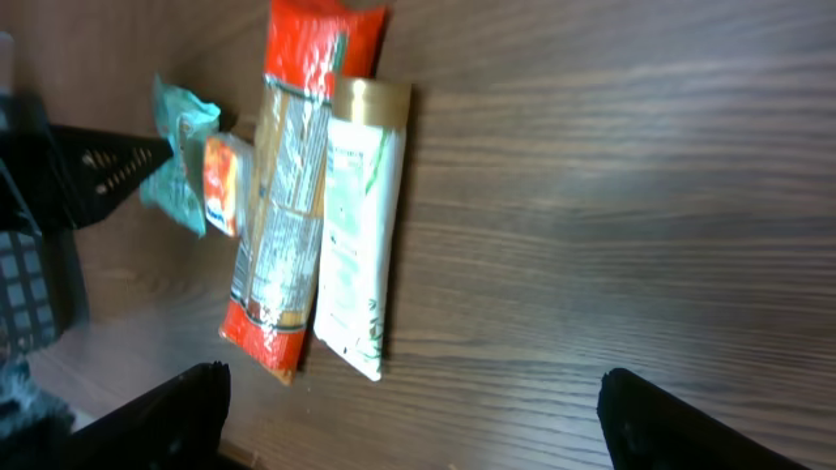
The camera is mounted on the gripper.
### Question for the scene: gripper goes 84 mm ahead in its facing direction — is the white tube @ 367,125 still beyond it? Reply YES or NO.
YES

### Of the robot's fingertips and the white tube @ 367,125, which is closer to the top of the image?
the white tube @ 367,125

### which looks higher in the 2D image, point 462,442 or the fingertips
the fingertips

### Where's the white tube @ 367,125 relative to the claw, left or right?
left

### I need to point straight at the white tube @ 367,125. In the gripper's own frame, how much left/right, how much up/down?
left by 29 mm / up by 24 mm

